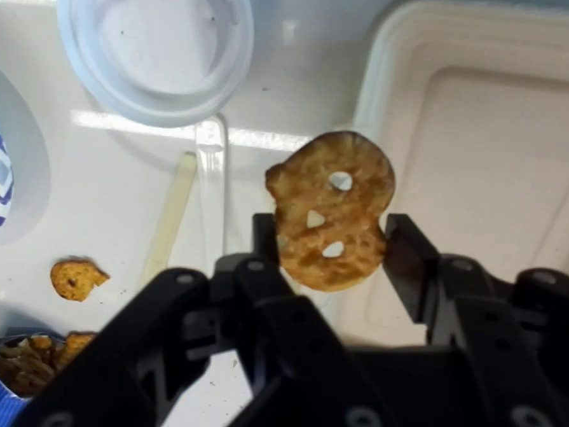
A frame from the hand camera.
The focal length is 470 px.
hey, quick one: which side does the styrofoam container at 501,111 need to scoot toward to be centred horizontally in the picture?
Left
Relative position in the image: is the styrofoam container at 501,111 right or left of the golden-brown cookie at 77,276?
Right
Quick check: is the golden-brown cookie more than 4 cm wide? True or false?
False
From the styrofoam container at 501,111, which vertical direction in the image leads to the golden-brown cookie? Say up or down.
Down
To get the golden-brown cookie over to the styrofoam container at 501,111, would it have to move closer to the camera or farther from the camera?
Closer
